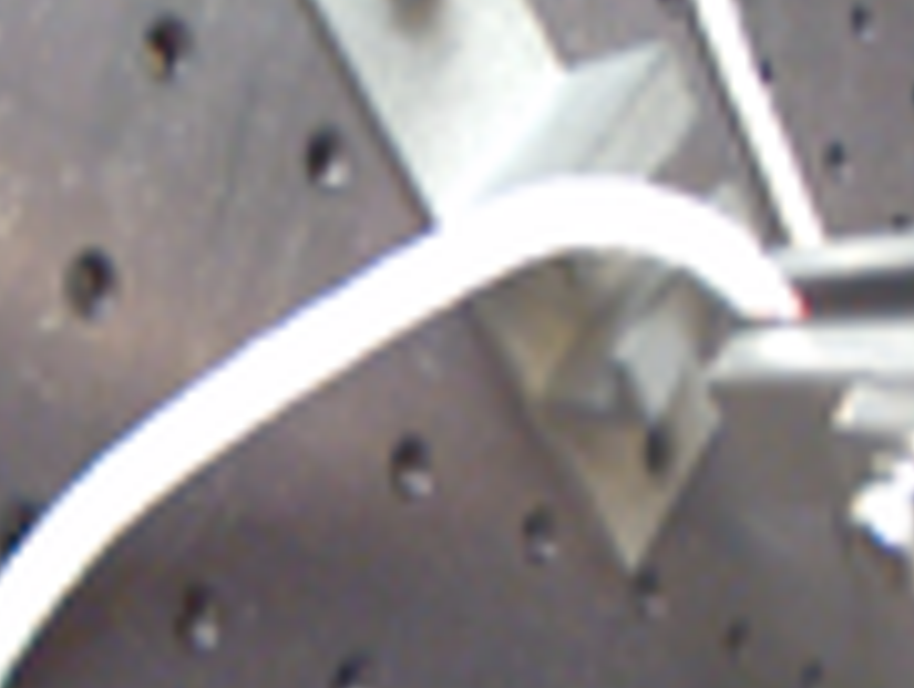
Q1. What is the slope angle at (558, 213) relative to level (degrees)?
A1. 17 deg

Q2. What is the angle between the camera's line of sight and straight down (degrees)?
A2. 32 deg

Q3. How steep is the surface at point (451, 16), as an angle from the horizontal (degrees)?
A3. 2 deg

